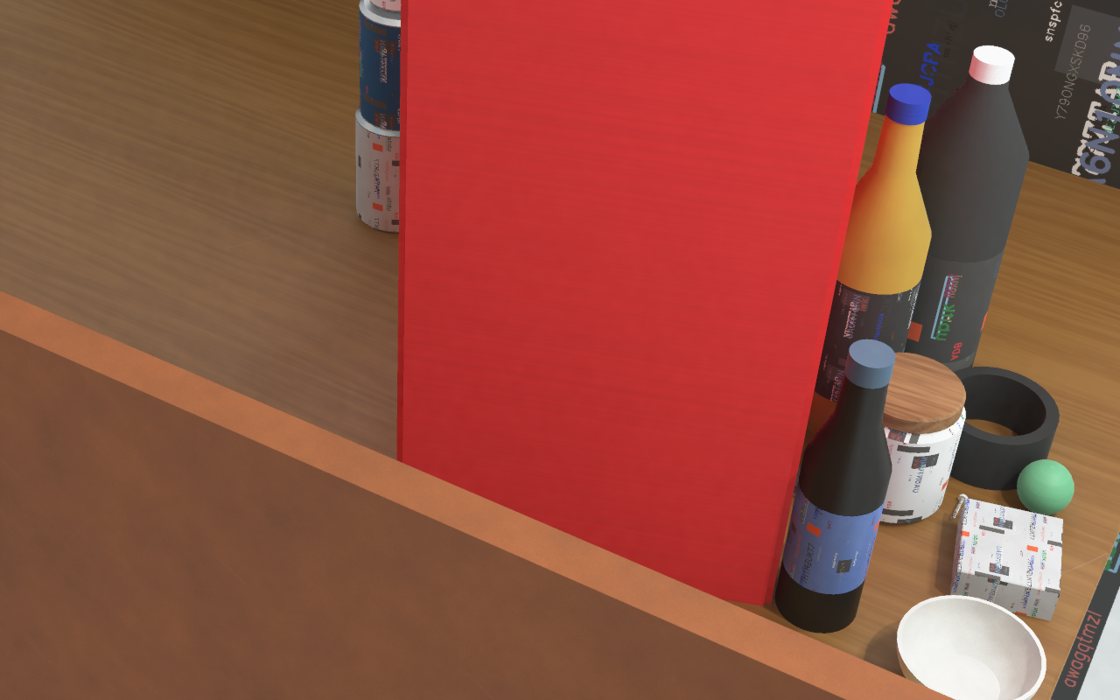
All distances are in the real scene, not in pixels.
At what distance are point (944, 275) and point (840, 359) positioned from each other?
0.340ft

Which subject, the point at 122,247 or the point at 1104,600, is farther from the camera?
the point at 1104,600

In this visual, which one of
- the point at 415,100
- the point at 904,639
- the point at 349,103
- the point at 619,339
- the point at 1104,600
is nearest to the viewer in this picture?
the point at 415,100

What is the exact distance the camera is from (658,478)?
119.2 cm

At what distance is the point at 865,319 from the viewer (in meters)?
1.320

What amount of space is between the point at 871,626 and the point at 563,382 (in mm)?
295

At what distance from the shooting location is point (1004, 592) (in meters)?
1.251

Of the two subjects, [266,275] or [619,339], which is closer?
[619,339]

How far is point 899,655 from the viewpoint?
3.846 ft

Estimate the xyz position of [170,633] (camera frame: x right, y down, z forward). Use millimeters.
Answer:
(-175, 127, 777)

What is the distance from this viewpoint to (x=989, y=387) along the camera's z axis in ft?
4.628

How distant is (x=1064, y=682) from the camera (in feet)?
6.926

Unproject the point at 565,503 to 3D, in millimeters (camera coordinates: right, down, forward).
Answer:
(4, 108, 1221)

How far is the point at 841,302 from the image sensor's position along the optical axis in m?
1.322

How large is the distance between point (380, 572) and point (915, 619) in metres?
0.628

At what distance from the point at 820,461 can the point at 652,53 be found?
0.315 metres

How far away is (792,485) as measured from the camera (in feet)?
3.871
